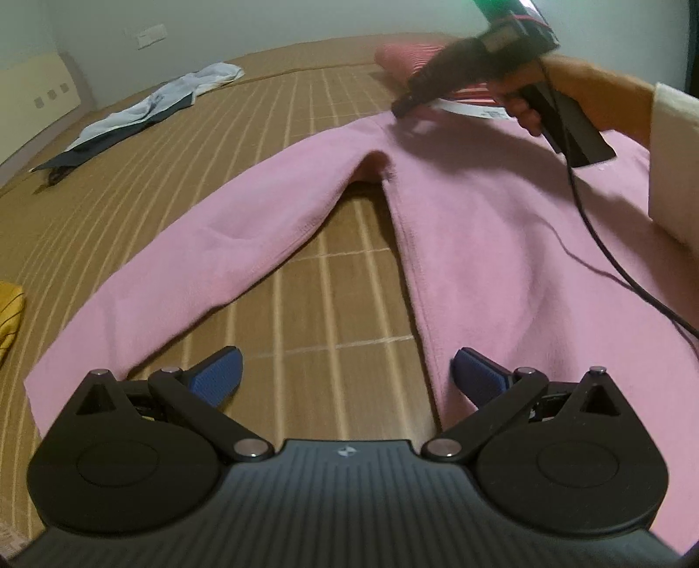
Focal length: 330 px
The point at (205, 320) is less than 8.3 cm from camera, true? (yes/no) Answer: No
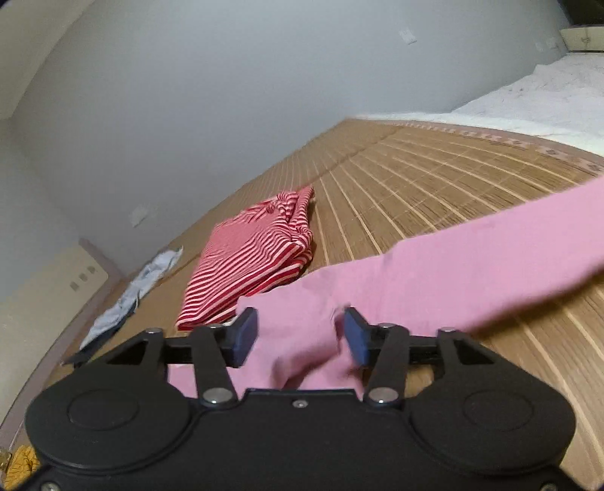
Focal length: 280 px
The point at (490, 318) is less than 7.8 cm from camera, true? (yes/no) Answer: No
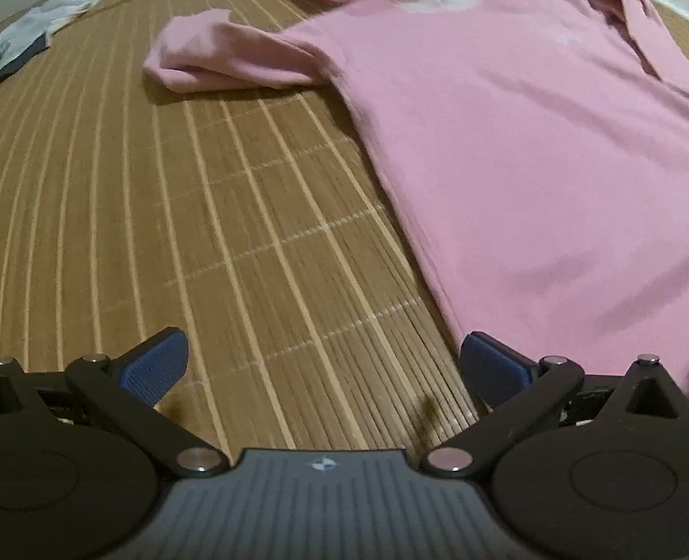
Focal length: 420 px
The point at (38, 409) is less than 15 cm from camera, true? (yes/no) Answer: Yes
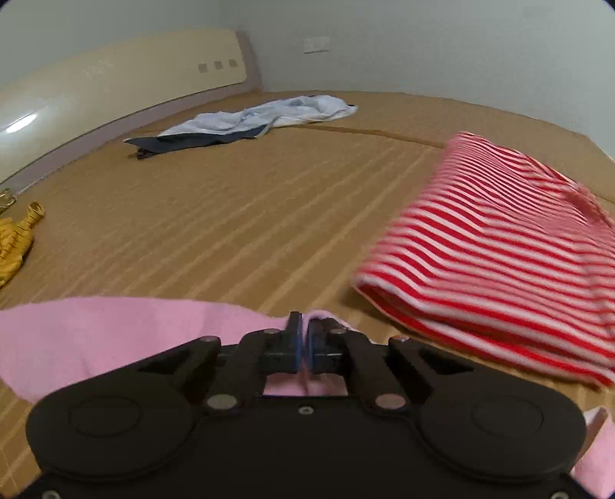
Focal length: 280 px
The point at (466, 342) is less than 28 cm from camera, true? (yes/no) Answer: Yes
